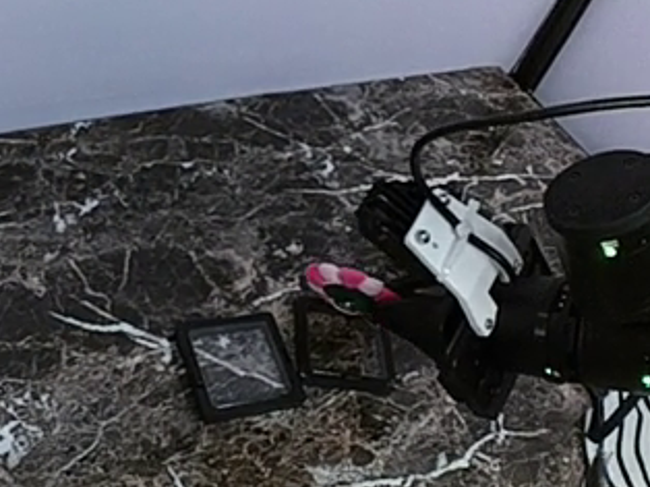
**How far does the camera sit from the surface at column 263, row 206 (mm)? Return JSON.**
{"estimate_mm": 564}

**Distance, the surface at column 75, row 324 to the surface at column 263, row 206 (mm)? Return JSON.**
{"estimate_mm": 190}

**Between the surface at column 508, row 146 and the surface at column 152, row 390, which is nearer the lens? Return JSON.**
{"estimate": "surface at column 152, row 390"}

